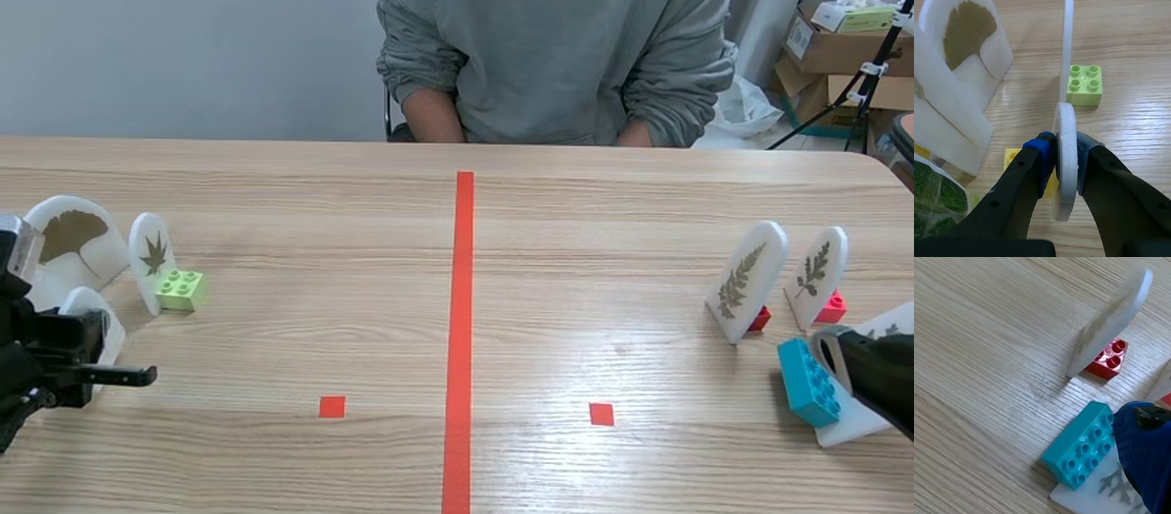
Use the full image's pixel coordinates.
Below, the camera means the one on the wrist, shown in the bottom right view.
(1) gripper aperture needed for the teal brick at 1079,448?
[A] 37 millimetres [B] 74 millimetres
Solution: [A] 37 millimetres
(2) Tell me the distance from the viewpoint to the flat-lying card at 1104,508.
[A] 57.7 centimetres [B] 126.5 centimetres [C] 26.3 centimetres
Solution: [C] 26.3 centimetres
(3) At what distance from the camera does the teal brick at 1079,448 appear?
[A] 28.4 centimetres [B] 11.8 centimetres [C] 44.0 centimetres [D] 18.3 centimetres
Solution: [A] 28.4 centimetres
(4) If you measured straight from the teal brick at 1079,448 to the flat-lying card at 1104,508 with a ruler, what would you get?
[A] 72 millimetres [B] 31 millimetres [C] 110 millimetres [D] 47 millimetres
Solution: [D] 47 millimetres
